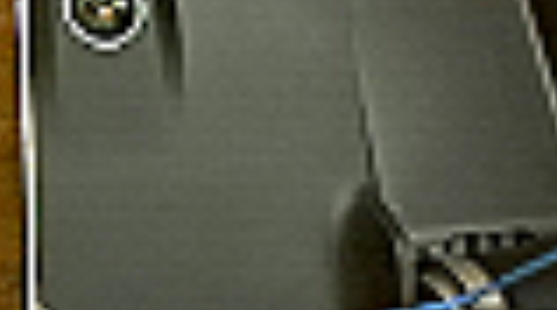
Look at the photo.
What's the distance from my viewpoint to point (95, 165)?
16.4 in
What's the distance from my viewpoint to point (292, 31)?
18.2 in
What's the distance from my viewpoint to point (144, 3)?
17.4 in
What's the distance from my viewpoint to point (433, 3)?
21.0 in
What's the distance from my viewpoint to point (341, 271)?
16.6 in
